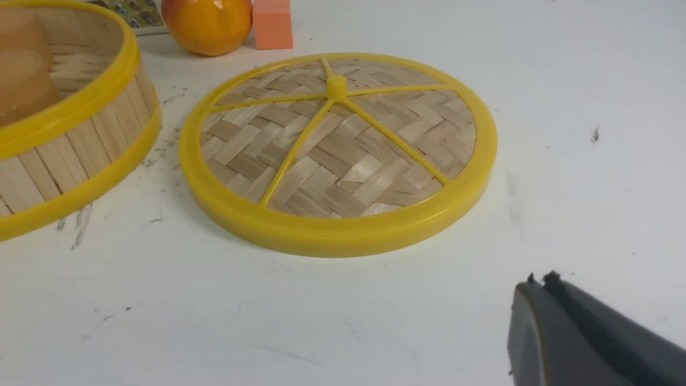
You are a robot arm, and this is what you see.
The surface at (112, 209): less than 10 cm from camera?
no
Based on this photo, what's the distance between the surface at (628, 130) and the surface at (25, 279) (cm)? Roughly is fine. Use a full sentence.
From the surface at (628, 130) to the surface at (25, 279) it is 42 cm.
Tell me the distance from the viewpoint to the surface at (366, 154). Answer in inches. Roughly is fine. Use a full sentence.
The z-distance from the camera to the surface at (366, 154) is 12 in.
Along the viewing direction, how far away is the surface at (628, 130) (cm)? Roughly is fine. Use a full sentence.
From the viewpoint of this photo, the surface at (628, 130) is 37 cm away.
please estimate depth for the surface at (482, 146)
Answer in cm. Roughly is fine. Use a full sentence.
The range from the camera to the surface at (482, 146) is 32 cm.
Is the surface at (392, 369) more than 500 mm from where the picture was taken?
no
